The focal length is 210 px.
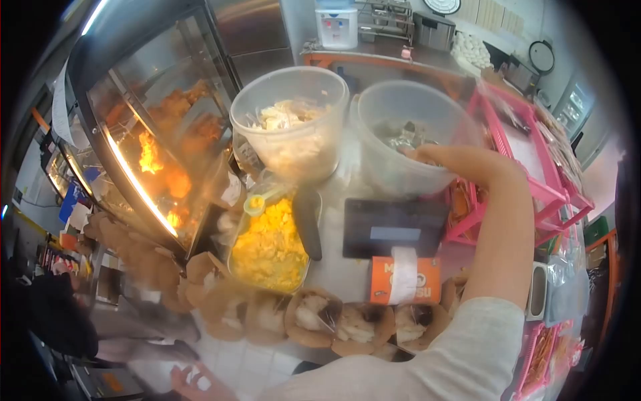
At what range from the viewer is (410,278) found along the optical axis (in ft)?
1.28

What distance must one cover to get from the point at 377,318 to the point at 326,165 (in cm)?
43.2

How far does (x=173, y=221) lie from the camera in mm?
399

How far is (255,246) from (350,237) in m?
0.25

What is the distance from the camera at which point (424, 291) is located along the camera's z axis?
39.9 cm

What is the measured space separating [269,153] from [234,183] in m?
0.12

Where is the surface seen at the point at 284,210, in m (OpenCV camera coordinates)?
(-0.084, 0.008, 0.523)

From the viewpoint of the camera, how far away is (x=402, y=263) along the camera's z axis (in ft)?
1.36

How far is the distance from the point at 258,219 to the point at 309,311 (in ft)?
0.89

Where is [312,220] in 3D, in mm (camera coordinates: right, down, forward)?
(-11, 31, 479)

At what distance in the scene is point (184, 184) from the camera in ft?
1.39

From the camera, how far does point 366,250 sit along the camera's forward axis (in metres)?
0.49

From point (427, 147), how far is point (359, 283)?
14.33 inches

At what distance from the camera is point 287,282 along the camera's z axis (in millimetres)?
495

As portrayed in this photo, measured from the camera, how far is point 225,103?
1.622 ft

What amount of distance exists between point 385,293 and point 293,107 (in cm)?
59.0

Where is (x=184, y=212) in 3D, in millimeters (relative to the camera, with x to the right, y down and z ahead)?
(-333, 14, 438)

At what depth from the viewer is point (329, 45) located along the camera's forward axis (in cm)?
107.6

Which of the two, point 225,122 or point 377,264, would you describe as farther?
point 225,122
